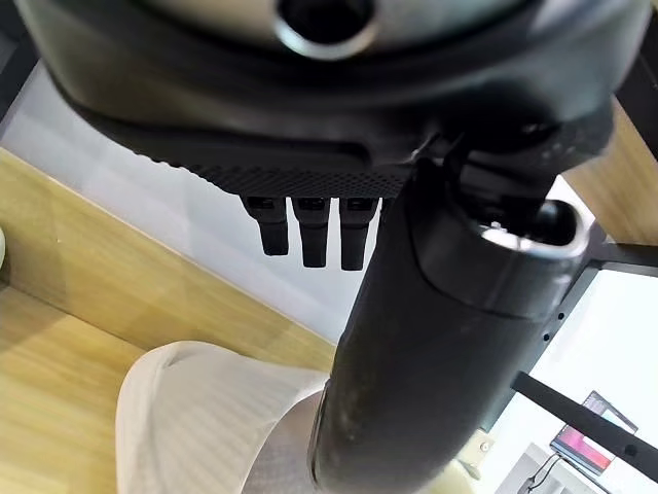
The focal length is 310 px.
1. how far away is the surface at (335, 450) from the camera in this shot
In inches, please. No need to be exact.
The depth is 4 inches.
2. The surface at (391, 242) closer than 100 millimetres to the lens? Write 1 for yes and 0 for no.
1
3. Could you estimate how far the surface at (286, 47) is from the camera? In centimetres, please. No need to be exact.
Maybe 4 centimetres.
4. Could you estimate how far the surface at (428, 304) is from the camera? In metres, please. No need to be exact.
Roughly 0.06 metres.
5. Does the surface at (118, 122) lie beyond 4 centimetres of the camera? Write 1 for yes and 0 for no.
1
